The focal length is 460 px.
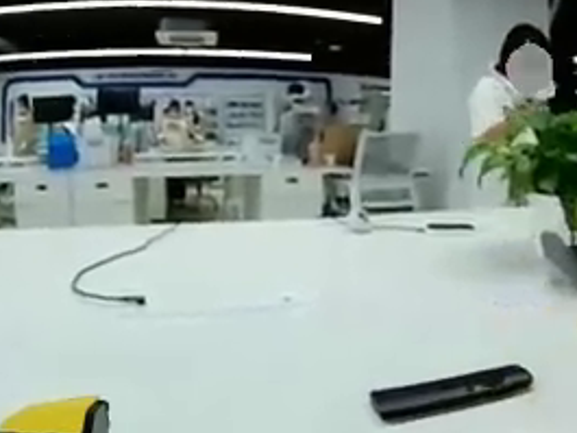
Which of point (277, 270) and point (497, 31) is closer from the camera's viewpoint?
point (277, 270)

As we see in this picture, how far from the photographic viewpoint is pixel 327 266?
789 mm

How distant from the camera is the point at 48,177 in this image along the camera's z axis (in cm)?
247.9

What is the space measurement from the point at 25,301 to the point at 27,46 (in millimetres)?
5250

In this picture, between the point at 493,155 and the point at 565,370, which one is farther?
the point at 493,155

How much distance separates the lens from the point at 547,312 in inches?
20.69

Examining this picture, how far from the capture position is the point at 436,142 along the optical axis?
315.9 cm

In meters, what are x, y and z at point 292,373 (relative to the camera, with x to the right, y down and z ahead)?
(0.001, 0.153, 0.434)

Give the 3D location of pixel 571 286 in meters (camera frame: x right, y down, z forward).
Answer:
(0.434, 0.118, 0.615)

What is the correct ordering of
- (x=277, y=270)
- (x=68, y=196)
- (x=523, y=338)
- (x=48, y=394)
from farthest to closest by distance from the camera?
(x=68, y=196) > (x=277, y=270) > (x=523, y=338) > (x=48, y=394)

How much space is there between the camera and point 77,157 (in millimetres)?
3142

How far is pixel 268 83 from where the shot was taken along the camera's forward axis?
4.775 meters

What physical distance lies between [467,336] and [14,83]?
224.77 inches

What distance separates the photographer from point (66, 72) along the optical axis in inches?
186.69

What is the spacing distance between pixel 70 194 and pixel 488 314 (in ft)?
8.218

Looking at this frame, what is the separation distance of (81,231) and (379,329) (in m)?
0.796

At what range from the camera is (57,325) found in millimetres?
520

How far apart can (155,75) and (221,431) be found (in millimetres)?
5015

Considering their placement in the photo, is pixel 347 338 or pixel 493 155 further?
pixel 493 155

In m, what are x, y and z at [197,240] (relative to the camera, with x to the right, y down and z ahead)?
(-0.197, 0.052, 0.975)

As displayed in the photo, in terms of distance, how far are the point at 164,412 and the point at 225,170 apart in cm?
253.3

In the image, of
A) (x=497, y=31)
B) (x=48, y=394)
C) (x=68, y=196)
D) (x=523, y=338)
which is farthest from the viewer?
(x=497, y=31)

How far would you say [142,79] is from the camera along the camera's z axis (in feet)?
15.767
